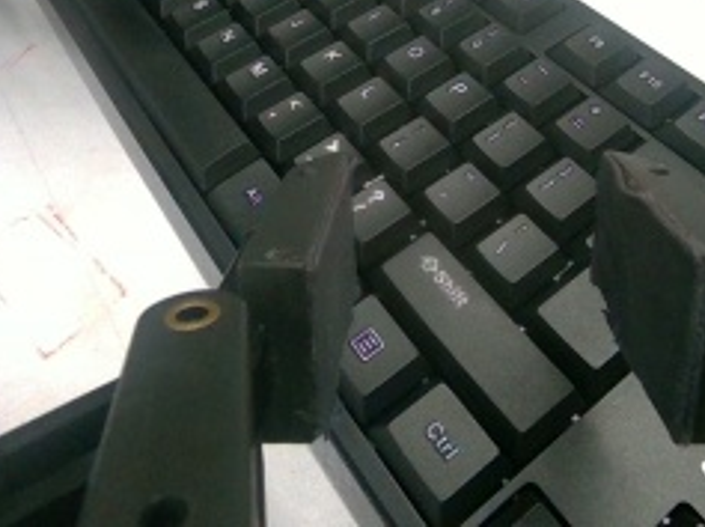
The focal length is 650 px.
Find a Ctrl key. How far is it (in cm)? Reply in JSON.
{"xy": [438, 451], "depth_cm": 11.8}
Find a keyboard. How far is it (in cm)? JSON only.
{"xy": [301, 22], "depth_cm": 19.1}
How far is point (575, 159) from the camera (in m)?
0.16
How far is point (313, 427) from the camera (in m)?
0.07
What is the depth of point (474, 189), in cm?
15.1
